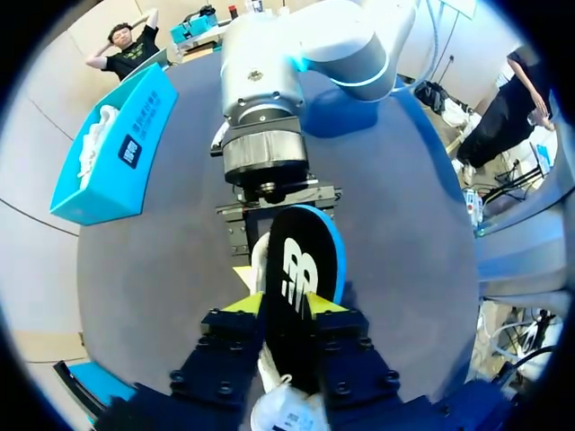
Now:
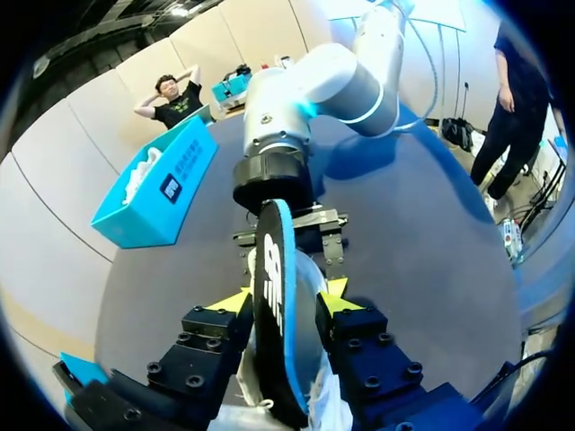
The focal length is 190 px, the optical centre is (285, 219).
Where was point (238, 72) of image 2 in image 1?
[201, 13]
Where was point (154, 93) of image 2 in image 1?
[107, 43]
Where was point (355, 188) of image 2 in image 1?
[337, 149]
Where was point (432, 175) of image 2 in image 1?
[413, 146]
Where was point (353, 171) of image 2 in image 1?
[334, 129]
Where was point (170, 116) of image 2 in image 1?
[122, 64]
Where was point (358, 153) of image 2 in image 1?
[338, 109]
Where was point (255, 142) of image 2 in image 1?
[240, 102]
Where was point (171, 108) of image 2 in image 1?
[123, 56]
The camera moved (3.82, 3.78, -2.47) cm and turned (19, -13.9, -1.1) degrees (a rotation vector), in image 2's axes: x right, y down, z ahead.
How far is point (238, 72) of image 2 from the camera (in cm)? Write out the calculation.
Match in image 1: (201, 13)
Lens distortion: too large to triangulate
Estimated depth ≈ 128.2 cm
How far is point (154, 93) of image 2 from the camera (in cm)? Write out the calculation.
Match in image 1: (107, 43)
Lens distortion: too large to triangulate
Estimated depth ≈ 118.6 cm
